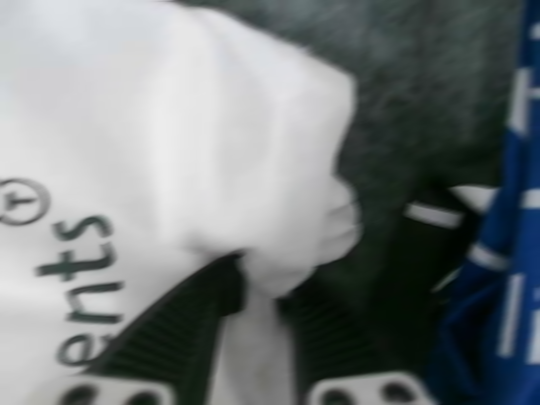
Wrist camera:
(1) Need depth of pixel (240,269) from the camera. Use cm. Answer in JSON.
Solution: {"estimate_cm": 12.0}
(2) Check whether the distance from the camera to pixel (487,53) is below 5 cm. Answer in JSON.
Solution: {"estimate": false}
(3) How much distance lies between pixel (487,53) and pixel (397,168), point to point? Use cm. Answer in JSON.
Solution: {"estimate_cm": 4.6}
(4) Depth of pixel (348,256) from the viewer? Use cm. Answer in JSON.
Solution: {"estimate_cm": 12.7}
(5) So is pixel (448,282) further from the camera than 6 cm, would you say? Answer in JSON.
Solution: {"estimate": true}
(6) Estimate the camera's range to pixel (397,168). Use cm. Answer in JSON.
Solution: {"estimate_cm": 12.5}
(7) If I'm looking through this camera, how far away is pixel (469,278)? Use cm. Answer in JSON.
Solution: {"estimate_cm": 11.4}
